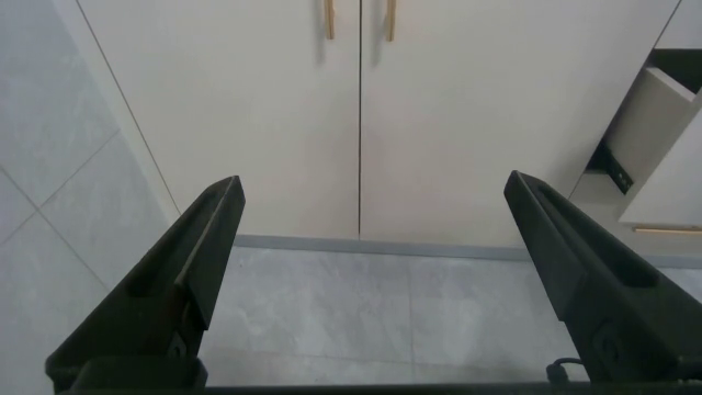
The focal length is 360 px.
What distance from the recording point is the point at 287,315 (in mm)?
797

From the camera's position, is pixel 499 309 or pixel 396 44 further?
pixel 499 309

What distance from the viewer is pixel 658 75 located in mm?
504

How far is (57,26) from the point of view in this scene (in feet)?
1.685

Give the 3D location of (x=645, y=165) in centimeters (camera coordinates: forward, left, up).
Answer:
(52.6, -44.8, 5.3)

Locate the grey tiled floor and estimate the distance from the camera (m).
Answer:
(330, 307), 0.807 m

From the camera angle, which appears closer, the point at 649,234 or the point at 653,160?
the point at 653,160

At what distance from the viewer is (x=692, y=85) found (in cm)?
52.6

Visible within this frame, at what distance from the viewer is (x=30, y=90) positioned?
0.482 m

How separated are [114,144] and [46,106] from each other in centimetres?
13.2

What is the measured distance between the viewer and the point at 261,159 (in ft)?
2.208

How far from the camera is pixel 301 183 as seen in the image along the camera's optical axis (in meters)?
0.708

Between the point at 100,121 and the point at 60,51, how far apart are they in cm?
11.6

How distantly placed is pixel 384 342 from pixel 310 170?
394 millimetres

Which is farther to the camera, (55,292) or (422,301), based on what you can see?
(422,301)

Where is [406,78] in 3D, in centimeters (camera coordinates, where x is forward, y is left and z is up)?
(54.6, -9.0, 18.7)

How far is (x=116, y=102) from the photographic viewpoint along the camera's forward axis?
24.09 inches

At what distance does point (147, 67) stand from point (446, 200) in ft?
1.892
